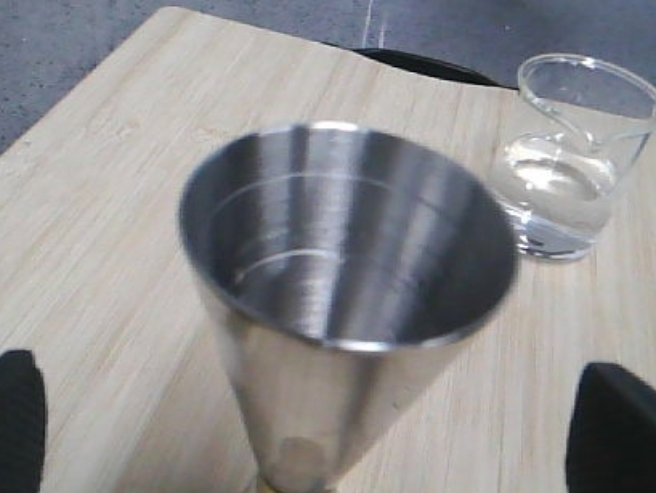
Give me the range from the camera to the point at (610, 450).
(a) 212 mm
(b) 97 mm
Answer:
(b)
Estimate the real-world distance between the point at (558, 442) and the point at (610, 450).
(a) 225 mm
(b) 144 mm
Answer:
(b)
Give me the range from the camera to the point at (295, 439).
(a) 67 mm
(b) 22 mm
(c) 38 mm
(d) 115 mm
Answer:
(d)
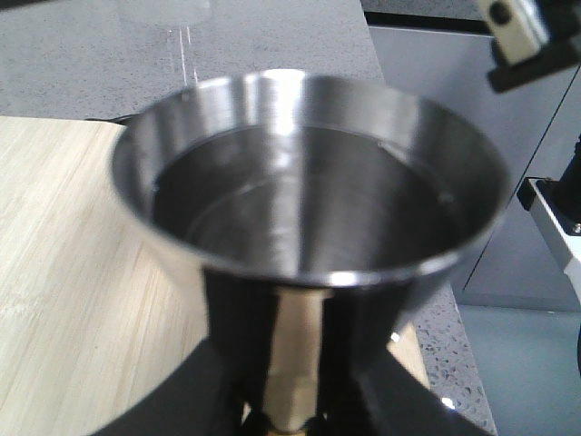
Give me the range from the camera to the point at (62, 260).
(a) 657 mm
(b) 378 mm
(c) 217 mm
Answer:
(c)
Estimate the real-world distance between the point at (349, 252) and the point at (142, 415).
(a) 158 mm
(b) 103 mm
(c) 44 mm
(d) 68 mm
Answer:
(d)
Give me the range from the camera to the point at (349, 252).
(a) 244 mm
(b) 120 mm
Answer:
(b)
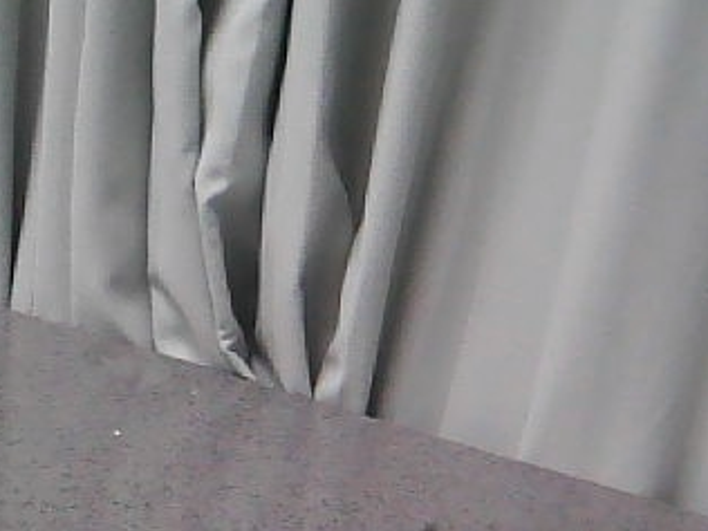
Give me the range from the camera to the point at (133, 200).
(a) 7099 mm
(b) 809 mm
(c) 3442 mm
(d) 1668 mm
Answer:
(b)
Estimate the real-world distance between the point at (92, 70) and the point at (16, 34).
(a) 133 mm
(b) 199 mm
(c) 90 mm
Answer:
(c)
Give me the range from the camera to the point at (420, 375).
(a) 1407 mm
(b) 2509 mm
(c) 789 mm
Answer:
(c)
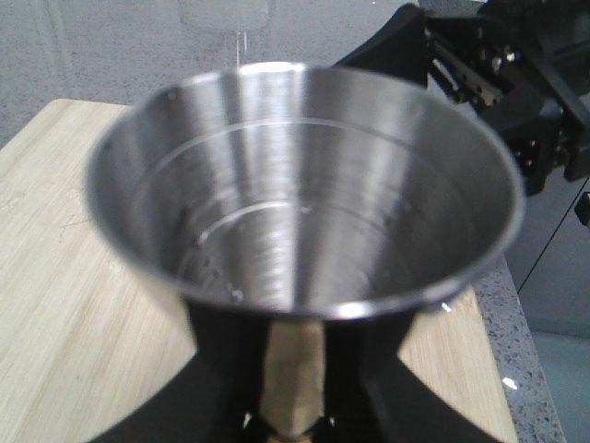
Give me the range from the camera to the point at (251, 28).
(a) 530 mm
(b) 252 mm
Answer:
(a)
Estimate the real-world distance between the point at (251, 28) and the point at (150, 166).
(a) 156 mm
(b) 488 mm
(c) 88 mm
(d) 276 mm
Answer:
(b)
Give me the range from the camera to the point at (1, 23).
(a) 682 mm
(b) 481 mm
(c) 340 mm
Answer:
(b)
